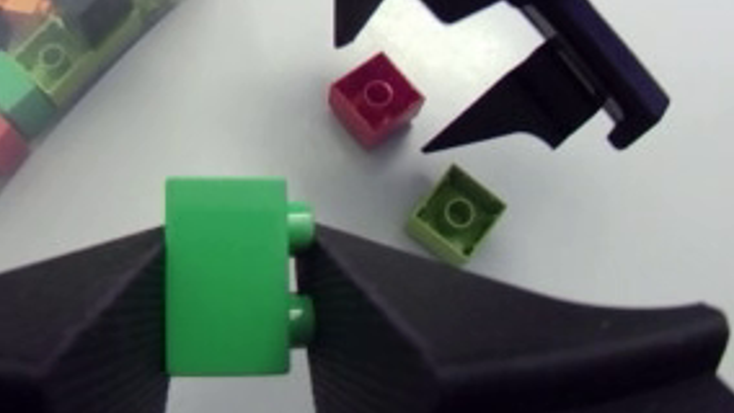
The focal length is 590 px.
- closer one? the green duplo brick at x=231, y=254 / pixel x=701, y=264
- the green duplo brick at x=231, y=254
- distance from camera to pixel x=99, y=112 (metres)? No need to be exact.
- roughly 0.26 m
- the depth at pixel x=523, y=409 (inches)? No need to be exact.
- roughly 2 in
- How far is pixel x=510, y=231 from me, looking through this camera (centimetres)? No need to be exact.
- roughly 27 cm
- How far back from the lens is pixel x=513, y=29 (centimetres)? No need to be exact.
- roughly 31 cm
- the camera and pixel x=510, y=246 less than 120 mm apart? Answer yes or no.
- no
